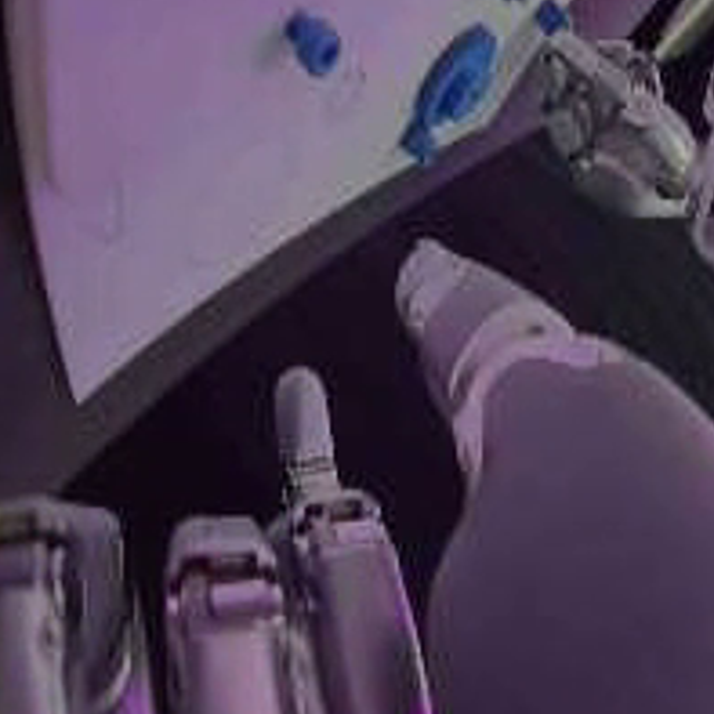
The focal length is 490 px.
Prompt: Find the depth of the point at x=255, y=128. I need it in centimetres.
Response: about 18.4 cm

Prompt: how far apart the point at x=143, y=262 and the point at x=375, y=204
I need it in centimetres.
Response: about 23.2 cm

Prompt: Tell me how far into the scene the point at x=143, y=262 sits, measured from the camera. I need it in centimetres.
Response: about 18.4 cm

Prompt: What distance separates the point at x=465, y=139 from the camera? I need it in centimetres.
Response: about 44.8 cm

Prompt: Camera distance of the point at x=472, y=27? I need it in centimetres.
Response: about 26.1 cm

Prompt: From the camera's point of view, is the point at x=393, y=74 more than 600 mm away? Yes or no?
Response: no

